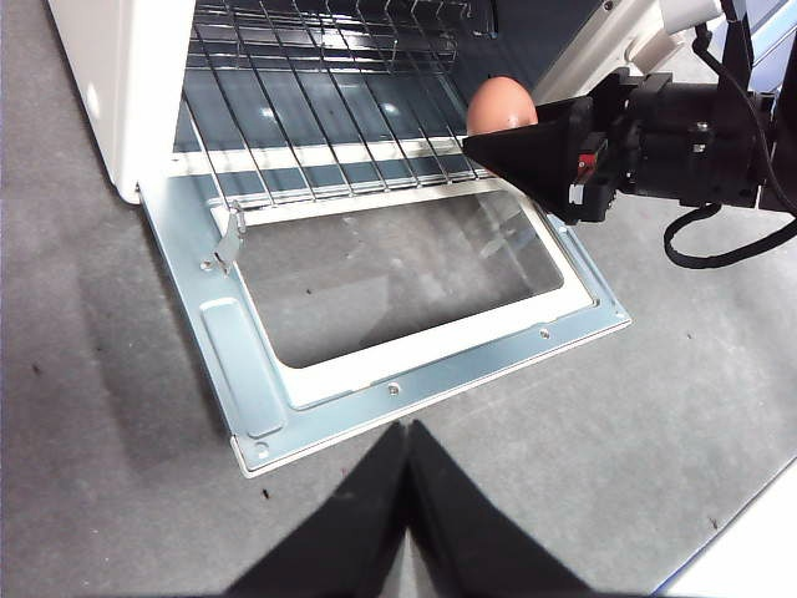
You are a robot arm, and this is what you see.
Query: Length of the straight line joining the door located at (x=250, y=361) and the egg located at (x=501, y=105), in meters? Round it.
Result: Approximately 0.23 meters.
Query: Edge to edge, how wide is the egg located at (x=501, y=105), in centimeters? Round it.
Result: Approximately 4 centimeters.
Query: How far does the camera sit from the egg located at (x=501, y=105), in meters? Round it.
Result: Approximately 0.37 meters.
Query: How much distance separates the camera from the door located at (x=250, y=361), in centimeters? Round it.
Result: Approximately 27 centimeters.
